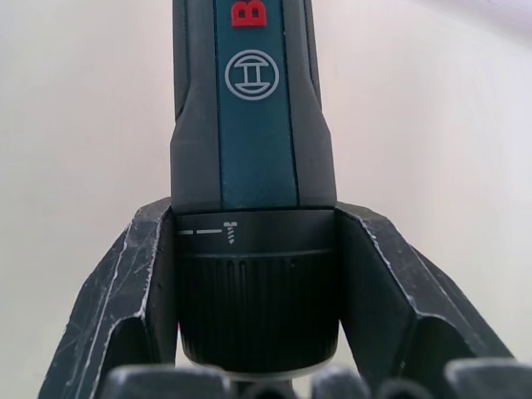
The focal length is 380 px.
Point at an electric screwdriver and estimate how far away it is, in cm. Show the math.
Position in the image: (255, 193)
Opposite edges: (171, 161), (331, 157)
Apparent size = sqrt((331 - 171)^2 + (161 - 157)^2) = 160 px
Actual size: about 3.6 cm
Distance from the camera = focal length * actual size / apparent size = 380 * 3.6 / 160 = 8.6 cm
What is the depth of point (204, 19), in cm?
8.6
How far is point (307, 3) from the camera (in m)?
0.090
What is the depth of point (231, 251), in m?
0.076
